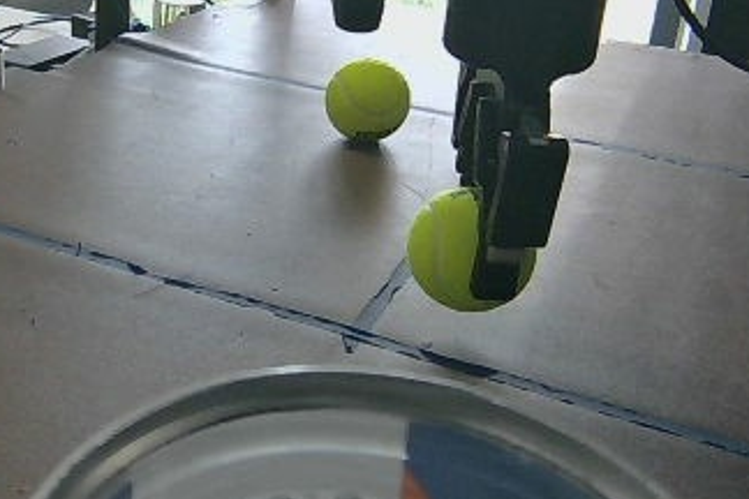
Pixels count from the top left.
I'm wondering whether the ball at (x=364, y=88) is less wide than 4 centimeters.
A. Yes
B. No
B
